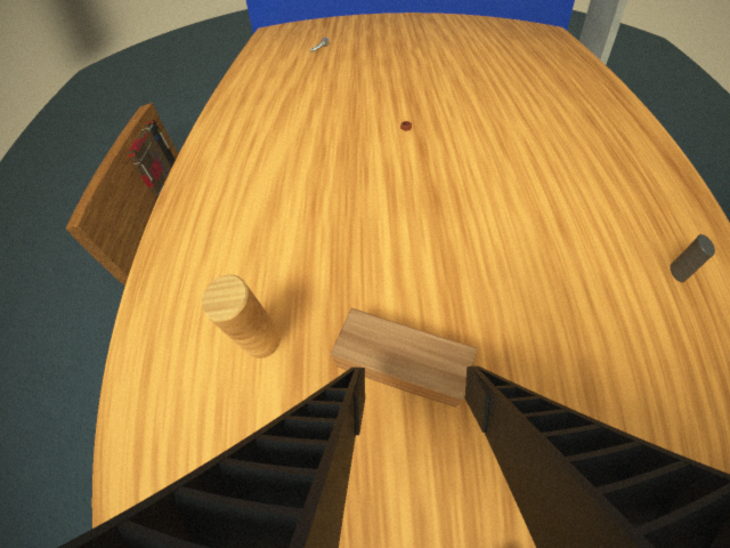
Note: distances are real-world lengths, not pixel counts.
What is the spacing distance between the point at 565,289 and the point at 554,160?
0.139 m

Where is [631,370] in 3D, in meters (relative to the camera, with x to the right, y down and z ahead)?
(0.171, 0.063, 0.173)

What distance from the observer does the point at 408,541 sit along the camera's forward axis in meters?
0.142

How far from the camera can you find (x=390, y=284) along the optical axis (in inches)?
8.74

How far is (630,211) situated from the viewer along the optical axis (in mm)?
240

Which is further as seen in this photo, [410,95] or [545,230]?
[410,95]

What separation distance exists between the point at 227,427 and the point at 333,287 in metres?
0.110

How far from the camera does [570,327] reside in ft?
0.639

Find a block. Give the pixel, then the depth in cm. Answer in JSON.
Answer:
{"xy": [404, 357], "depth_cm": 17.1}

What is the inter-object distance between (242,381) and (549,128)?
35.4cm

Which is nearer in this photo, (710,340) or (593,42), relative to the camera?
(710,340)

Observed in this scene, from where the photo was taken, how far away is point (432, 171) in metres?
0.273

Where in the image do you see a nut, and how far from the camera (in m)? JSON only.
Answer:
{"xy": [406, 126], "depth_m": 0.300}

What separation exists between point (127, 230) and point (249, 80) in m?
1.073

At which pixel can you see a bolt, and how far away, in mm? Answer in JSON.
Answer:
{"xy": [323, 45], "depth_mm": 423}

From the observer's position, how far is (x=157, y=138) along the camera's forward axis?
1258 millimetres

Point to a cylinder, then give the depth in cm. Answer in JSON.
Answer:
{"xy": [241, 316], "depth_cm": 15.9}

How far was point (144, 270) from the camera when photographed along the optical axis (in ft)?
0.808

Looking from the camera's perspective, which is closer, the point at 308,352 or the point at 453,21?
the point at 308,352

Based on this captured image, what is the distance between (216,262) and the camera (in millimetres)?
243

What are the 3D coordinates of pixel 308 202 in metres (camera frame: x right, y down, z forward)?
(-0.044, -0.055, 0.265)
